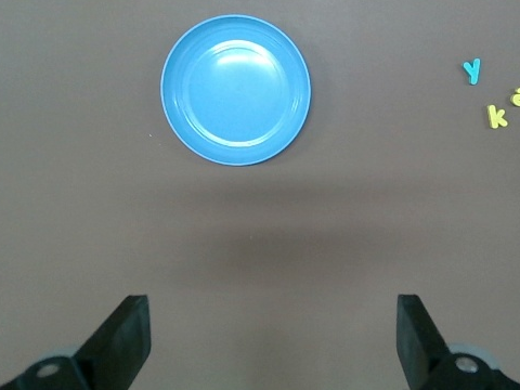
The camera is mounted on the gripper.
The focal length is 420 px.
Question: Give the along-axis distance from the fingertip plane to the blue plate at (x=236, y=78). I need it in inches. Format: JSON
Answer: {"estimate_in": 16.4}

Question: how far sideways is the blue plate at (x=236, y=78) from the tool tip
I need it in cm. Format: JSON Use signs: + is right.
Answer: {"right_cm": -7.8}

